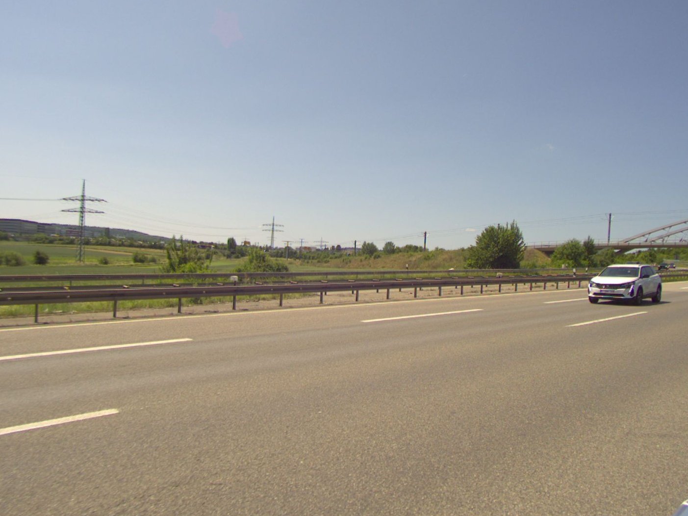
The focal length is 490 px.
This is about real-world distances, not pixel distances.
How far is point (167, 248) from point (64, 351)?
27.1 m

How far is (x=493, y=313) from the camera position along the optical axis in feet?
50.8

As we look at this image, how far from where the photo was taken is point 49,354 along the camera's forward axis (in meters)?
7.59

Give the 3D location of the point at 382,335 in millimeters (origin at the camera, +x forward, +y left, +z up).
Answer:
(10346, -797, -1573)

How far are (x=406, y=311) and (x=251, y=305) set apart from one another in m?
5.76

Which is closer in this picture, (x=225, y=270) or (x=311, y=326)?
(x=311, y=326)

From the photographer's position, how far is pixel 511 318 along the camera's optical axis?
14.2 meters

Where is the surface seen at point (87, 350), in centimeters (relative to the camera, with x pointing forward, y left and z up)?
(794, 435, -152)

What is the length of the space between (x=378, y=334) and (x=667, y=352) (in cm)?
512

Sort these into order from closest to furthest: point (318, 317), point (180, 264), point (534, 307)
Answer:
point (318, 317) < point (534, 307) < point (180, 264)

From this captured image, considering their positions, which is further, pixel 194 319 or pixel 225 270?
pixel 225 270

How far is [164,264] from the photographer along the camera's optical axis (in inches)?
1374

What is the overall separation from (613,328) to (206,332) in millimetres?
9422

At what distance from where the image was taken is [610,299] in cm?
2250

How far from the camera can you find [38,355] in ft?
24.5

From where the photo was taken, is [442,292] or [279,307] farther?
[442,292]

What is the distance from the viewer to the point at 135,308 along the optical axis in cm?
1603

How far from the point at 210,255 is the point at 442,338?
93.2 ft

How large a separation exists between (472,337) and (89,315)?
1085 centimetres

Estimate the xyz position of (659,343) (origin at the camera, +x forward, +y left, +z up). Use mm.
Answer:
(10045, -6170, -1613)

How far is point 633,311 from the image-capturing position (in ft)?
55.3

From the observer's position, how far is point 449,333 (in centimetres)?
1096

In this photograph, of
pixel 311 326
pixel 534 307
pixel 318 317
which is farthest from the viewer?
pixel 534 307
